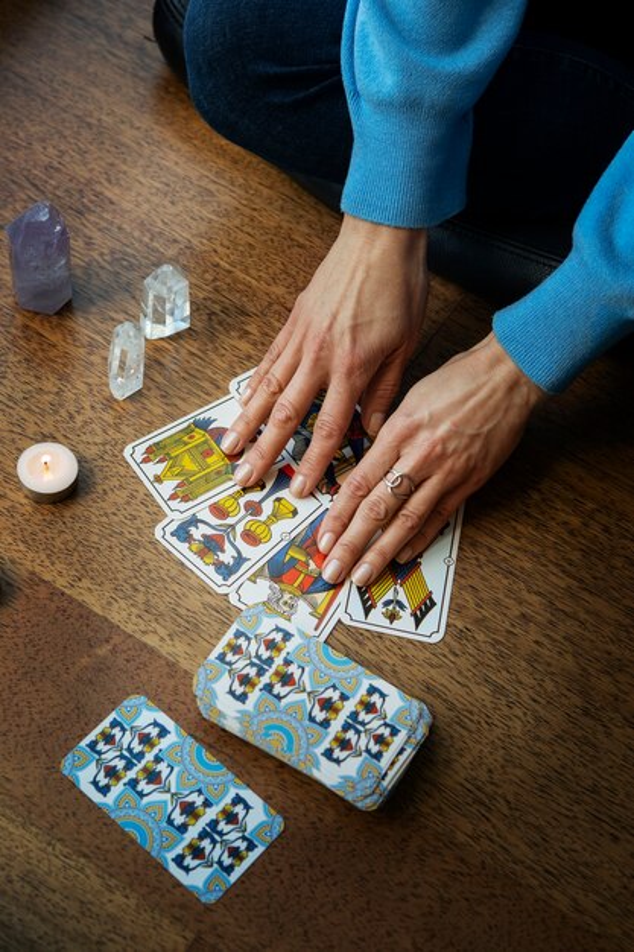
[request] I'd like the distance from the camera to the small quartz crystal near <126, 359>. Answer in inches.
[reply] around 37.7 in
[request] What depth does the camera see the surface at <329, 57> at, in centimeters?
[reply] around 98.8 cm
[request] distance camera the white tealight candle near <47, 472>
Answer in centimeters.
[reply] around 91.7 cm
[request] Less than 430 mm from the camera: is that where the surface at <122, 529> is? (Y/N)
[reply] N
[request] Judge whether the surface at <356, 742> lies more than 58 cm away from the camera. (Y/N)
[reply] Y
